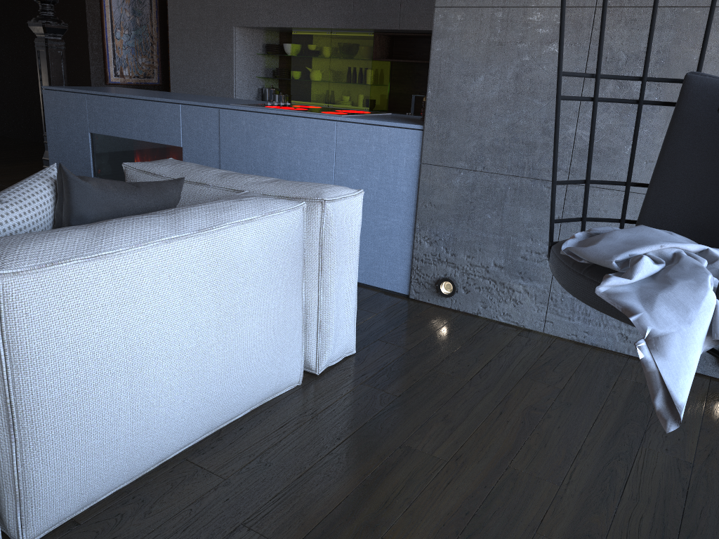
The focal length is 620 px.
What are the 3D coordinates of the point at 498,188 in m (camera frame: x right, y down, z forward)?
(0.61, -0.37, 2.71)

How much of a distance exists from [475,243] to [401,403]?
1003mm

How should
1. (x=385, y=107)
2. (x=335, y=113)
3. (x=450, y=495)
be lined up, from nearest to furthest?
1. (x=450, y=495)
2. (x=335, y=113)
3. (x=385, y=107)

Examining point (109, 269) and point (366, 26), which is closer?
point (109, 269)

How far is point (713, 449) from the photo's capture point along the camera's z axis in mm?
1946

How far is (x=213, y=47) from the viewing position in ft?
21.0

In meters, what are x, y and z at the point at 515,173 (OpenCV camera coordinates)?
(0.66, -0.43, 2.66)

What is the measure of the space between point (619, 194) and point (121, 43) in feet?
20.9

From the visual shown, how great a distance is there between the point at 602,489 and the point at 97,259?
1443 millimetres

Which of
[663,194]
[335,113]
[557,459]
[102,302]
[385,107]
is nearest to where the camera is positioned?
[102,302]

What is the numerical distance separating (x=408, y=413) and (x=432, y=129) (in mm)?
1360

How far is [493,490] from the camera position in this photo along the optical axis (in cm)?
169

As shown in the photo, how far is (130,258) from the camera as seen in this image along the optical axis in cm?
147

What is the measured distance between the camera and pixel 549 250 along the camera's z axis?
1.62 metres

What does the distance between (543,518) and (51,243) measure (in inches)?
53.4

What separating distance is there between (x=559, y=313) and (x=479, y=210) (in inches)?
22.4

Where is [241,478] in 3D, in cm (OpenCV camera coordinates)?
(-32, 55, 167)

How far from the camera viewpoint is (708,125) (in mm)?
1429

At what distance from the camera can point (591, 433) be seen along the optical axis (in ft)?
6.54

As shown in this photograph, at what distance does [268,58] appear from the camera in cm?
670

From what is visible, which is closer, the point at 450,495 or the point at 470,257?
the point at 450,495

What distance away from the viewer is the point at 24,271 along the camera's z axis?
49.2 inches

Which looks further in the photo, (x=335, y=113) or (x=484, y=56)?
(x=335, y=113)
